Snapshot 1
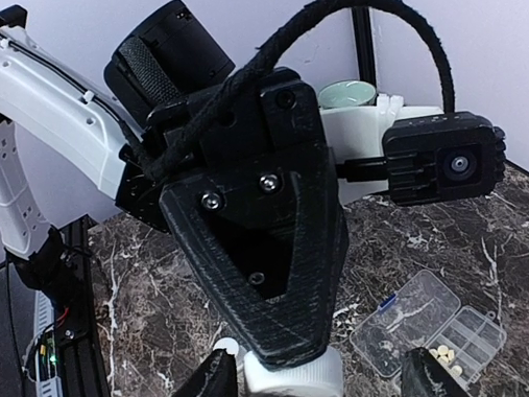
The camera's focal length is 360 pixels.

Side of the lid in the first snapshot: right.
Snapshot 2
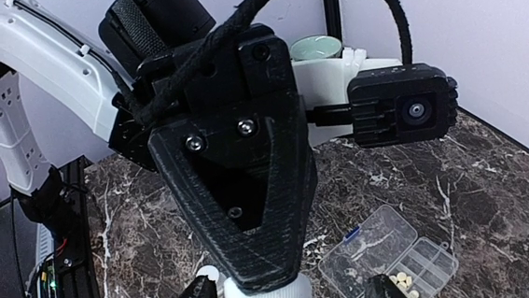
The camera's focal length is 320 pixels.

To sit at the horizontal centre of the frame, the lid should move left.
